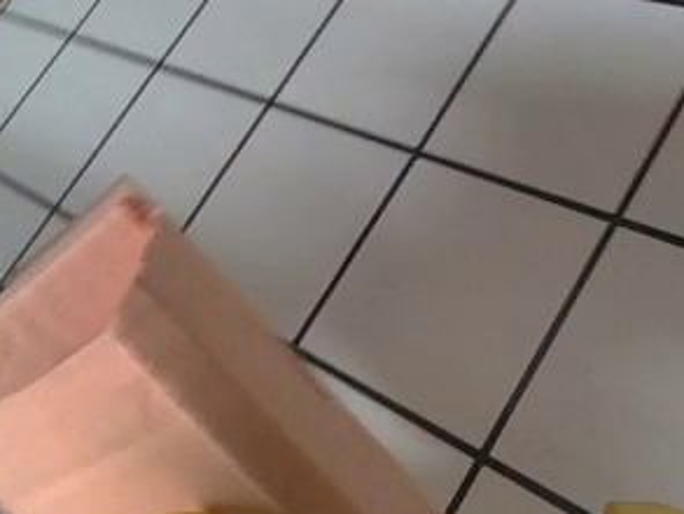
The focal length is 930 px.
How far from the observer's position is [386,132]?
41.9 centimetres

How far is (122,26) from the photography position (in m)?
0.572

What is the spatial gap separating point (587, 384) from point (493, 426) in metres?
0.036

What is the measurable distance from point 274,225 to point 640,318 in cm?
17.8

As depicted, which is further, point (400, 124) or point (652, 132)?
point (400, 124)

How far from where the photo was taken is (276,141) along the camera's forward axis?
0.452m

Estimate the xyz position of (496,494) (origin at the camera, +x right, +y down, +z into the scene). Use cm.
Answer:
(5.3, 8.0, 31.5)

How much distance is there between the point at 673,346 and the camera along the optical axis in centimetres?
30.7

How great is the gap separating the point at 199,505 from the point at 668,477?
232 mm

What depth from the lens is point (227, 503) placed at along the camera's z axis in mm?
92

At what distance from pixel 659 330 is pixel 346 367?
123 mm

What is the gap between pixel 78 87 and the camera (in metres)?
0.564

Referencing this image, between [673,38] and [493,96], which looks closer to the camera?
[673,38]

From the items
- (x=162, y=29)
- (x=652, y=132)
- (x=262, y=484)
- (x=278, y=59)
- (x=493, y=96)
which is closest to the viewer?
(x=262, y=484)

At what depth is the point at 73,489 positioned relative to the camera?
0.101 metres

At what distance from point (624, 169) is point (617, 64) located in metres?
0.052

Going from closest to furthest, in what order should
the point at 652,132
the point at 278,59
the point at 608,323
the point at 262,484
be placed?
the point at 262,484
the point at 608,323
the point at 652,132
the point at 278,59

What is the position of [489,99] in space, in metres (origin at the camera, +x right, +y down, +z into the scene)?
(0.064, -0.069, 0.397)

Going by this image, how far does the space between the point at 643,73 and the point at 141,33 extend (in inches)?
12.51

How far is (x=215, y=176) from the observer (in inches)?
18.23

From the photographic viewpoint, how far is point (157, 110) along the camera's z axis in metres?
0.512

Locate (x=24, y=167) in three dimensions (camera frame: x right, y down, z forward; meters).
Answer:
(-0.187, -0.053, 0.551)

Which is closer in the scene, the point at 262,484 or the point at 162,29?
the point at 262,484
